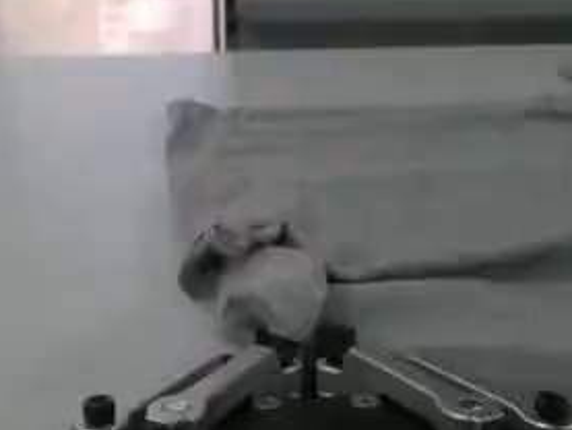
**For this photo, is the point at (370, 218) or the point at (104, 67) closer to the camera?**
It looks like the point at (370, 218) is nearer.

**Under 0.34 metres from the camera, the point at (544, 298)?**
Yep.

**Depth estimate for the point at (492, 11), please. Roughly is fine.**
The depth is 1.19 metres.

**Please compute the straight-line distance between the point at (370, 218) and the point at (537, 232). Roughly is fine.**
It comes to 0.08 metres.

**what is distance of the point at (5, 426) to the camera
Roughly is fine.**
Its depth is about 0.24 metres.

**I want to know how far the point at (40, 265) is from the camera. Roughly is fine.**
About 0.32 metres from the camera.

